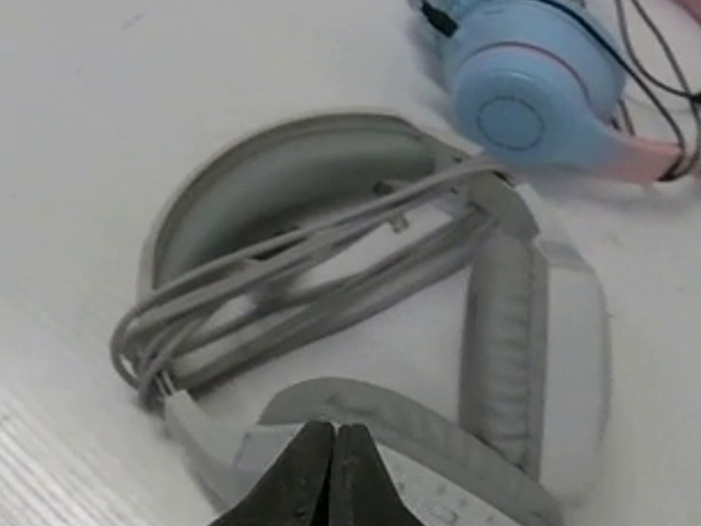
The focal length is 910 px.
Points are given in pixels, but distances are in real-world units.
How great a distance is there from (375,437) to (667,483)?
17.5 centimetres

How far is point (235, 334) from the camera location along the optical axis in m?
0.406

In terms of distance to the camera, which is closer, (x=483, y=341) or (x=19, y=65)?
(x=483, y=341)

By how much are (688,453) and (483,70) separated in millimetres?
201

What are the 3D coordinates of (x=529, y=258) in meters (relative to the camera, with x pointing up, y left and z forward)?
(0.001, -0.068, 0.340)

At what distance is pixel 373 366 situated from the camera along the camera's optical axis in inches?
16.14

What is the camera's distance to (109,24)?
0.490 meters

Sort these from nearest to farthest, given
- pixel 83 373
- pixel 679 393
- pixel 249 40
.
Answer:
pixel 83 373 < pixel 679 393 < pixel 249 40

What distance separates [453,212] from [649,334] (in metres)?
0.112

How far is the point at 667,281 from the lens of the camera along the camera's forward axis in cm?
45.1

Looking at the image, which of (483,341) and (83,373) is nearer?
(483,341)

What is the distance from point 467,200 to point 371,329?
8.0cm

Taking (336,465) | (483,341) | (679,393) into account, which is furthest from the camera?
(679,393)

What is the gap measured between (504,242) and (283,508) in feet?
0.872

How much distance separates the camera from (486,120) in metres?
0.438

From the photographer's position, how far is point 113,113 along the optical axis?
463 mm

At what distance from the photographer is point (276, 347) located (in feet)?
1.335

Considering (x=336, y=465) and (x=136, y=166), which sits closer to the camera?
(x=336, y=465)

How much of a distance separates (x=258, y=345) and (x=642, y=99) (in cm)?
25.3

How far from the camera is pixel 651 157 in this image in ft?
1.444

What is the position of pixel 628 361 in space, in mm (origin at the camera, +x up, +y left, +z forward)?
(-47, -133, 426)

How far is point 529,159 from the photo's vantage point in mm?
446

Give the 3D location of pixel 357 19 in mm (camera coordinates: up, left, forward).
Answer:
(134, -4, 511)
